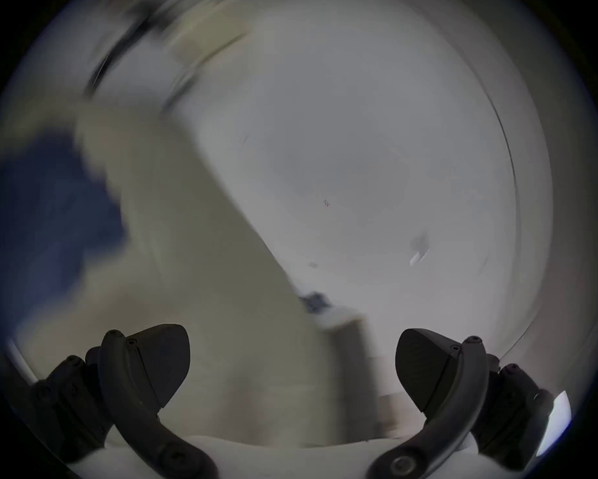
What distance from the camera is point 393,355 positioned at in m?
1.678

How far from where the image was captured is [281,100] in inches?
35.21

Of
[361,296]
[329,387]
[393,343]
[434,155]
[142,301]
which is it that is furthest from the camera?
[393,343]

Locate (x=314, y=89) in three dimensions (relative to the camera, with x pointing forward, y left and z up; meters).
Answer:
(0.870, -0.095, 0.896)

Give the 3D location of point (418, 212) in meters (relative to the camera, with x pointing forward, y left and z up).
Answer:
(1.117, -0.836, 0.193)

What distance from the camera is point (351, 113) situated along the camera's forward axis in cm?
91.9

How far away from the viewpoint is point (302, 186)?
1.070 m

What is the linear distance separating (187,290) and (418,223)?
137.3cm

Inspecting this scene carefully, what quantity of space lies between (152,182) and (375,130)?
1160mm

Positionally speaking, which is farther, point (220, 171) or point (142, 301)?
point (220, 171)

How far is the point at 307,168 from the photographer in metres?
1.034

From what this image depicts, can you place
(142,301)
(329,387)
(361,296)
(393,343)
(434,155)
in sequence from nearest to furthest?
(142,301) → (329,387) → (434,155) → (361,296) → (393,343)

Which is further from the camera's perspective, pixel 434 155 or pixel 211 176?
pixel 434 155

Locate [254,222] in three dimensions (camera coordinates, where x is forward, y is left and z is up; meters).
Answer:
(1.131, 0.280, 0.108)

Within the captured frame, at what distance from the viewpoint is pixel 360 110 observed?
909mm

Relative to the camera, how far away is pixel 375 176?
1045 mm

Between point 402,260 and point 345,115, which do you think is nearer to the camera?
point 345,115

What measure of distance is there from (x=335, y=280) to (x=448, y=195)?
1.089 m

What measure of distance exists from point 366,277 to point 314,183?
76.6 centimetres

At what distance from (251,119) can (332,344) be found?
1.608 m

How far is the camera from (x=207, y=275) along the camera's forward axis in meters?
0.473

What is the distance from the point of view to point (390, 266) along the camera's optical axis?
1.257 m

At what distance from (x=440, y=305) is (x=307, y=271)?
4.703ft
